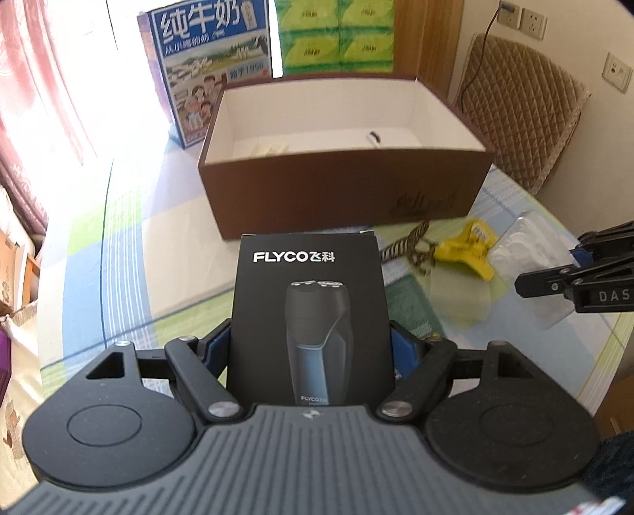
(1) Report the depth value at pixel (110,301). Report lengths in centimetres. Number only.
Solution: 31.3
(2) Quick one: pixel (180,227) nearer the lens than pixel (398,97)? Yes or no?
Solution: Yes.
(3) How far from the camera would you say pixel (204,181) is? Report lengths in centimetres. Number only.
Solution: 28.5
(4) Can you tell how far pixel (362,135) is from the camera? Report lengths in centimetres. Number only.
Solution: 51.0
(5) I need to know which is nearer the camera, pixel (216,233) or pixel (545,199).
Solution: pixel (216,233)
